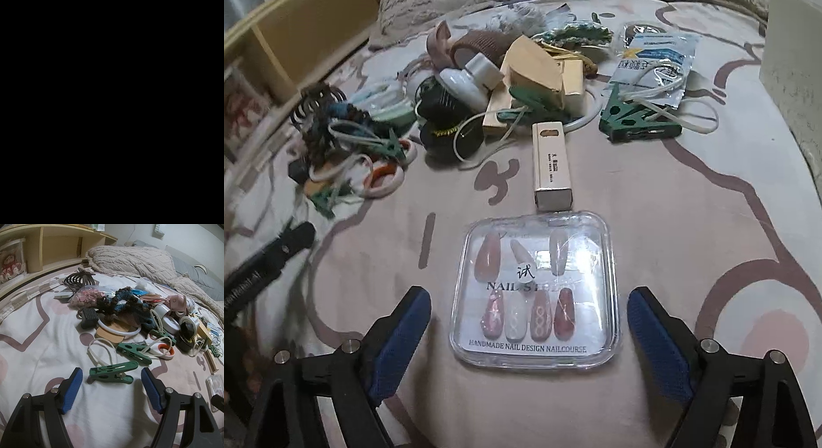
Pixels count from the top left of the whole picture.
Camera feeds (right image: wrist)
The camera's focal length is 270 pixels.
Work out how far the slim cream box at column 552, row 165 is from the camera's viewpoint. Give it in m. around 0.143 m
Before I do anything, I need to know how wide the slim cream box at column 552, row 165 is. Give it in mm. around 19 mm
